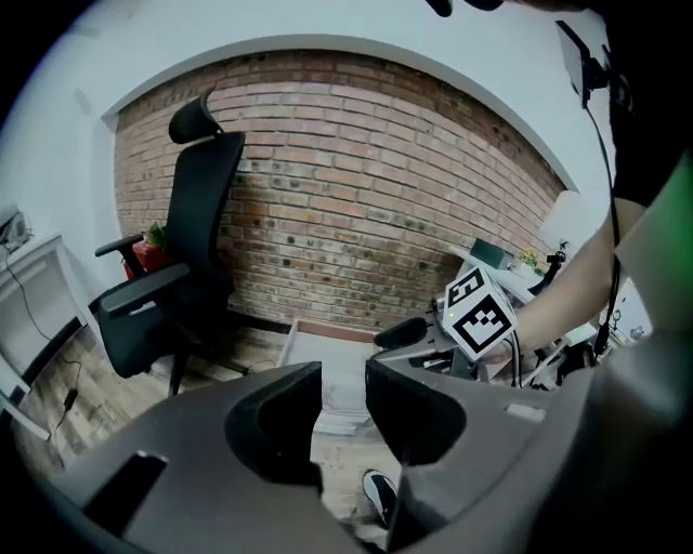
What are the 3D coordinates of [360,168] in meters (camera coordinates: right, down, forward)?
(0.052, -0.440, 0.581)

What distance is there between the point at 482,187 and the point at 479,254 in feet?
1.120

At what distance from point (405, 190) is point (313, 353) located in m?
0.735

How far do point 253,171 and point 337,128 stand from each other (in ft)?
1.254

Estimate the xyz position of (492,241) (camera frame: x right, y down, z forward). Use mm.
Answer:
(801, -203, 723)

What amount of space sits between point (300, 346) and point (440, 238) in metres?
0.775

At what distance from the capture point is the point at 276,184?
59.9 centimetres

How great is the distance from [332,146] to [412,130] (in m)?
0.329

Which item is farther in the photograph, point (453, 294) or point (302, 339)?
point (302, 339)

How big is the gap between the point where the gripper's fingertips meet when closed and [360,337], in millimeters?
540

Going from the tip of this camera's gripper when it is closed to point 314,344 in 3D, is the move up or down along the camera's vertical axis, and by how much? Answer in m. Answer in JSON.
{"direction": "down", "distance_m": 0.193}

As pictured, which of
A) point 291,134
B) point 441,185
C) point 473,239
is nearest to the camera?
point 291,134

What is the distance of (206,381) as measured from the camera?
0.576 m

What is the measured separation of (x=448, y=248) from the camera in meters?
0.697

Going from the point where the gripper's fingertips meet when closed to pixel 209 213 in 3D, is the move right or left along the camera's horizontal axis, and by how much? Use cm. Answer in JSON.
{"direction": "left", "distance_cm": 45.3}

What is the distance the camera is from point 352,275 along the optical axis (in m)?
0.807

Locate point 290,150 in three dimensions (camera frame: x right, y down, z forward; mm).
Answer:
(-223, -510, 540)

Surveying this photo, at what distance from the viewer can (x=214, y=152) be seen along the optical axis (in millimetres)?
392

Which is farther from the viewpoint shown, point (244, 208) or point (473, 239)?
point (473, 239)

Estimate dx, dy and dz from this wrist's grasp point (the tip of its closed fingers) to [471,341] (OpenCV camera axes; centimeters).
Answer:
(12.9, 1.6, 3.9)

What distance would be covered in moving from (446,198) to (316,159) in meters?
0.582

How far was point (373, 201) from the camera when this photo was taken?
0.644 meters

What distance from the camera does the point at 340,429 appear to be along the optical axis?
0.511 m

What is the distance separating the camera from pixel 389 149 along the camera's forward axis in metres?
0.545

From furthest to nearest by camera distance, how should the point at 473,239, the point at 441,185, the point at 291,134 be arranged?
the point at 473,239 > the point at 441,185 > the point at 291,134

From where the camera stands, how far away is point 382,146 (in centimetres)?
54.0

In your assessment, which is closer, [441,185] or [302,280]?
[441,185]
